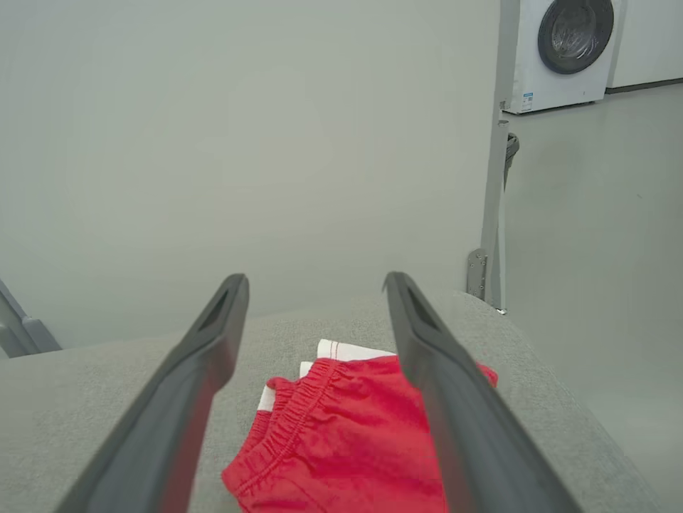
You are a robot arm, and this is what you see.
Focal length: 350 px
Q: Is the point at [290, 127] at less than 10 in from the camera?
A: nope
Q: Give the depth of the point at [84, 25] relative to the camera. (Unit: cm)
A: 42.1 cm
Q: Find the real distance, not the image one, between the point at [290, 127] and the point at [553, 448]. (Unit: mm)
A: 482 mm
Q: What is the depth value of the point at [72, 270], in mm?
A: 612 mm
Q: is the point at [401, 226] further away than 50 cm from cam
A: yep
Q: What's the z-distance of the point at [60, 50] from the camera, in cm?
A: 43.1 cm
